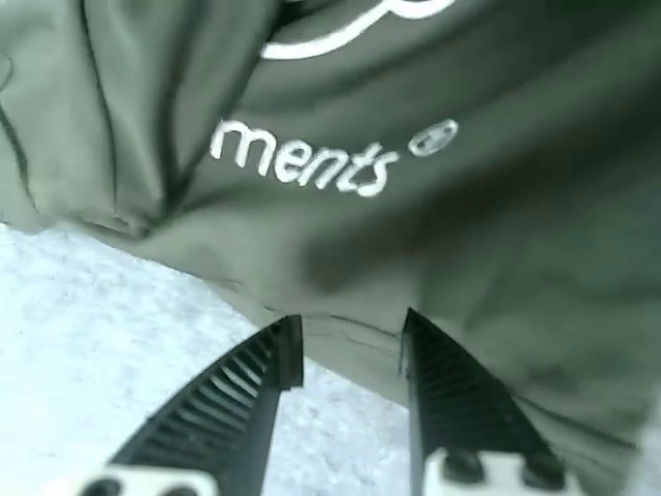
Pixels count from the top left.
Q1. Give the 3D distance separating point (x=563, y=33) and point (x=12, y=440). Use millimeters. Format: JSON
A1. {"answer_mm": 338}

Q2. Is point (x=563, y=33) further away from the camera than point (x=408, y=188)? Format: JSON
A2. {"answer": false}

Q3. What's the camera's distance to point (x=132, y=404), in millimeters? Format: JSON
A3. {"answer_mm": 215}

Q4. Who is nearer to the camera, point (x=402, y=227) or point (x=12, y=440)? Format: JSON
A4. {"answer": "point (x=402, y=227)"}

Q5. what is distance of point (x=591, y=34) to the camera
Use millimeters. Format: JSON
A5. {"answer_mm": 104}

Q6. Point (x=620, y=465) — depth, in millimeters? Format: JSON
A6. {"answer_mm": 121}

